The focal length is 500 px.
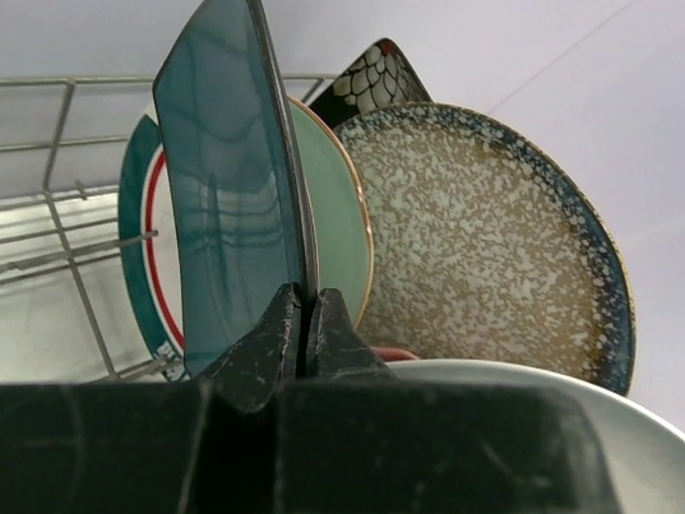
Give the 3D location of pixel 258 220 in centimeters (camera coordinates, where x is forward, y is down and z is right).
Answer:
(18.3, -1.4, -3.1)

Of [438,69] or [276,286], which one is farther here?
[438,69]

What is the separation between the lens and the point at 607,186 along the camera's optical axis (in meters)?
0.635

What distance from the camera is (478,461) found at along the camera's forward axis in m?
0.031

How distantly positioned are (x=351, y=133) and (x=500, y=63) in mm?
320

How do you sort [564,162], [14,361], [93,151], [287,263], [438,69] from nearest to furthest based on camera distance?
[287,263] → [14,361] → [93,151] → [438,69] → [564,162]

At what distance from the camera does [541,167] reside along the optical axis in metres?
0.273

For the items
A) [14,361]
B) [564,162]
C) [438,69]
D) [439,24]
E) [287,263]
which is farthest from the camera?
[564,162]

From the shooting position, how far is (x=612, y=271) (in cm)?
25.9

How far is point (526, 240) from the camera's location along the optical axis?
294 mm

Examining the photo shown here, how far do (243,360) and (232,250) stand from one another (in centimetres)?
12.1

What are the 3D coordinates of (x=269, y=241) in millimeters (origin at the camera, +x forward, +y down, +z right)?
(178, -5, -26)

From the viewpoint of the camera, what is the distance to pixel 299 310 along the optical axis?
124 mm

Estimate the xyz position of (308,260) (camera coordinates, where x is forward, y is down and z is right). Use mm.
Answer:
(144, 1, -10)

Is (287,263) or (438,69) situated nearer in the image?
(287,263)

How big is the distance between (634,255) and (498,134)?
0.452 meters

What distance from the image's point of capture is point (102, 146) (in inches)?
14.40

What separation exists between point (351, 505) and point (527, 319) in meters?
0.294

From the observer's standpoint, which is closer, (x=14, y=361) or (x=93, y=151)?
(x=14, y=361)

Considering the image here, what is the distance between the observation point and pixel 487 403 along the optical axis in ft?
0.109

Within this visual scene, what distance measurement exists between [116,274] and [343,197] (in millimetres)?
211

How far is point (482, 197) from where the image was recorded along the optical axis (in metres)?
0.307

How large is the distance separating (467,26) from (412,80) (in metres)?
0.170
